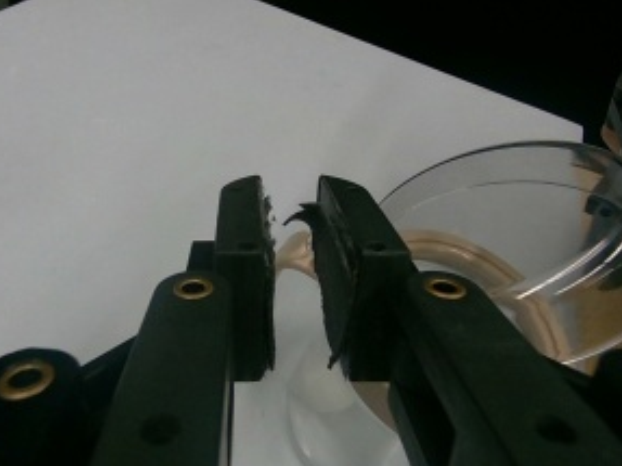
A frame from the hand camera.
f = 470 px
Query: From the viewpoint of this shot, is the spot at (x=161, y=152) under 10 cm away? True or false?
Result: False
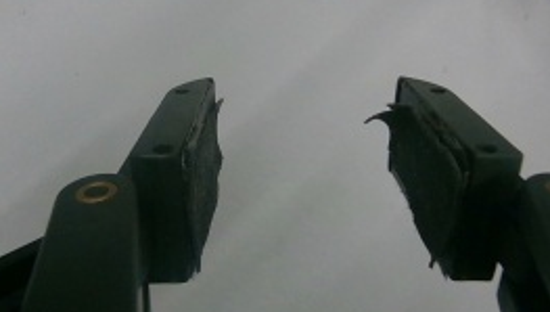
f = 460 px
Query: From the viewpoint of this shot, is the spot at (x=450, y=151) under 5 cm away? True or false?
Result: False
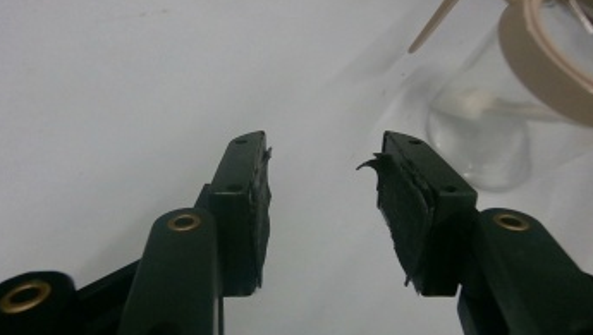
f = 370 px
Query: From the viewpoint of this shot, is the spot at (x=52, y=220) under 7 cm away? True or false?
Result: False
